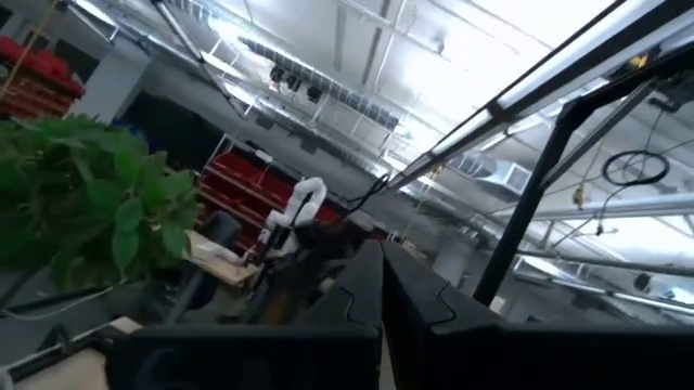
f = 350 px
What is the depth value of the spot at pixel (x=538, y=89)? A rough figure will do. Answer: 1.7 meters
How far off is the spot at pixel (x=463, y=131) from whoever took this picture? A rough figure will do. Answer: 2.7 meters
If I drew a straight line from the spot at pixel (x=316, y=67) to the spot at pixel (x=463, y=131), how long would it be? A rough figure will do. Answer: 2.4 meters
